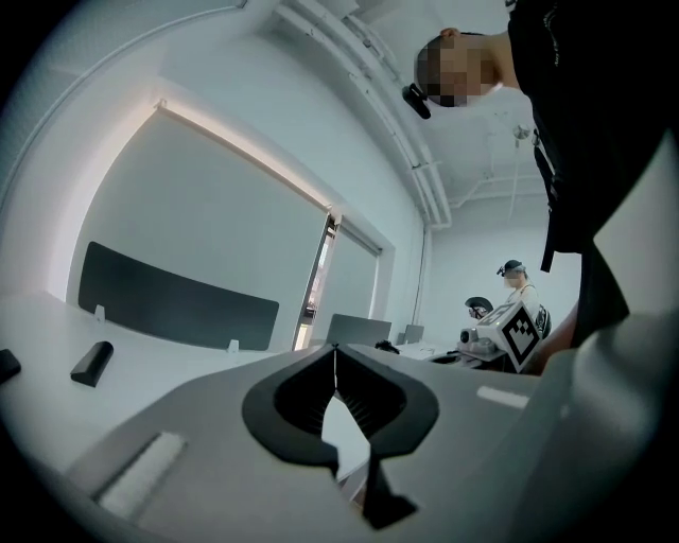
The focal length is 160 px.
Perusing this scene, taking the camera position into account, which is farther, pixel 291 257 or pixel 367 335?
pixel 367 335

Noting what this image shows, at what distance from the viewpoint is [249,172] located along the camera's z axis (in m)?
0.71

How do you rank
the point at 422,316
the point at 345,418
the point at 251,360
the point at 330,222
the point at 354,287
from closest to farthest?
the point at 345,418, the point at 251,360, the point at 330,222, the point at 354,287, the point at 422,316

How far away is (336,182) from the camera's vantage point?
98.4cm

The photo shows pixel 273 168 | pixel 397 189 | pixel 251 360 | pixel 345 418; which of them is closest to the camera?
pixel 345 418

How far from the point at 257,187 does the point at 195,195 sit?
0.31 meters

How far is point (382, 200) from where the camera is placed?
1.39m

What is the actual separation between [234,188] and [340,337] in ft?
3.36

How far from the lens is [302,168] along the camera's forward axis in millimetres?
823

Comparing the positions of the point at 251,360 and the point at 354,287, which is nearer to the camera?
the point at 251,360

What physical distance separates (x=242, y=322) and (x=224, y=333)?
83 millimetres

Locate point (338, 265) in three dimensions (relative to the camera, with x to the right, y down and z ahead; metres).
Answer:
(0.017, -0.039, 1.280)

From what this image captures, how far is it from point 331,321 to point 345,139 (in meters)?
1.32

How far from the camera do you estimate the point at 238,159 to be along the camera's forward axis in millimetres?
659

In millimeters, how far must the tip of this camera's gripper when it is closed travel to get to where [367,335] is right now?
1143

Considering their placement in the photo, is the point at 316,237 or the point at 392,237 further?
the point at 392,237

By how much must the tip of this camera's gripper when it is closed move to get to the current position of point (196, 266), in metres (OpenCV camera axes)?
(-0.623, -0.070, 0.463)

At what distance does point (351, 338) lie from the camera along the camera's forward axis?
1024 millimetres

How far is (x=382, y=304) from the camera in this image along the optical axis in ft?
4.99

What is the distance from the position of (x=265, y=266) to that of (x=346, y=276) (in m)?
0.71

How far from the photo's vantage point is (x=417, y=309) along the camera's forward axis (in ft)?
6.98

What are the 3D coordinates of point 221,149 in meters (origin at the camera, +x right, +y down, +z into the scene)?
(-0.585, -0.617, 0.588)

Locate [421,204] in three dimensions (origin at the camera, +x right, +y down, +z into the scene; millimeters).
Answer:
(1196, -938, 2011)

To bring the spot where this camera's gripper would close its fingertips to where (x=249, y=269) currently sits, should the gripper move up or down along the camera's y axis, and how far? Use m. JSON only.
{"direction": "up", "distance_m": 0.056}

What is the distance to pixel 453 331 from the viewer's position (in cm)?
187.2

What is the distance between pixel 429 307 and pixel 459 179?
187.5cm

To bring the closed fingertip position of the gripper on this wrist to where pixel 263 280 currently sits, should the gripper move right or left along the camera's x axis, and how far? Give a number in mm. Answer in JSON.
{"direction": "left", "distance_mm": 394}
